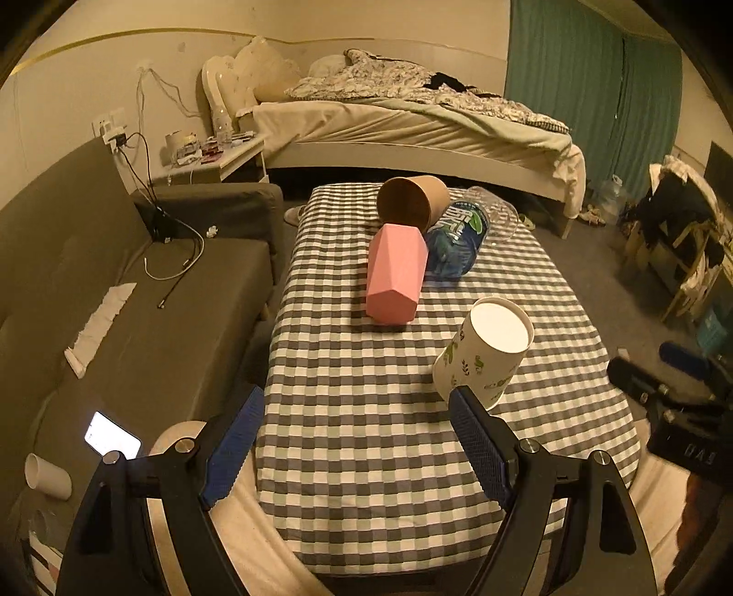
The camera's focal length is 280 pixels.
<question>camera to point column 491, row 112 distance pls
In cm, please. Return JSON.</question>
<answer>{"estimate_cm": 104.8}</answer>
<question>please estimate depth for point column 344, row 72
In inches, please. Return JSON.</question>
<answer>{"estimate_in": 48.1}</answer>
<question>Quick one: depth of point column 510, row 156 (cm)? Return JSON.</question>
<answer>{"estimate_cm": 113.7}</answer>
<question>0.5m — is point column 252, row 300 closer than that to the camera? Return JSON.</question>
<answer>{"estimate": false}</answer>
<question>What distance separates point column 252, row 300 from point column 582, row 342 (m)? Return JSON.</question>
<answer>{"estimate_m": 0.711}</answer>
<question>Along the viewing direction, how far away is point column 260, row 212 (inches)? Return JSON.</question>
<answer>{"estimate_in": 28.2}</answer>
